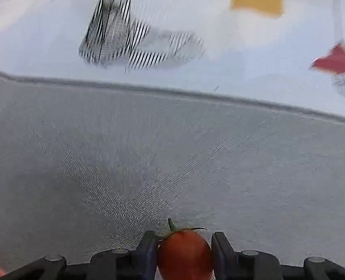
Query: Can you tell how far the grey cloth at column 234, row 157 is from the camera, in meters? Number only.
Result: 0.23
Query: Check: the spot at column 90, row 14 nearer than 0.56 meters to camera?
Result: Yep.
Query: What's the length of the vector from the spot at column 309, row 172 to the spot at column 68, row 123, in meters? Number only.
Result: 0.20
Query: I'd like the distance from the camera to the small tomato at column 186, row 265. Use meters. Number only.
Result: 0.13
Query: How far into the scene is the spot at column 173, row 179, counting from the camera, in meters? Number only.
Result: 0.22
